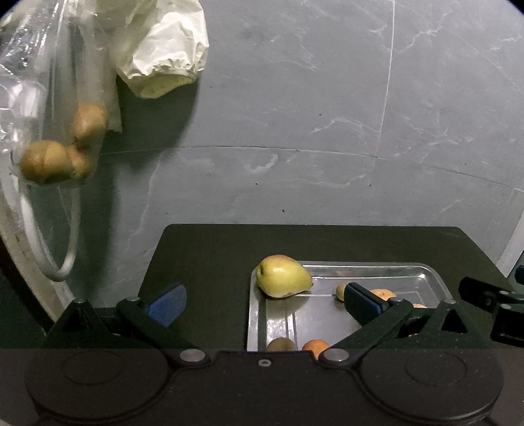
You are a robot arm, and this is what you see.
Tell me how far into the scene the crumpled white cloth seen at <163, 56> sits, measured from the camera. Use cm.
21.4 cm
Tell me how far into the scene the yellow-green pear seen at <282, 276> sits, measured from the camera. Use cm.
26.2 cm
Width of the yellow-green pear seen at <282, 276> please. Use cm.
5.7 cm
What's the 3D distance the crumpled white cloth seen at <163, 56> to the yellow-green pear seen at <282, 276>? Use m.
0.290 m
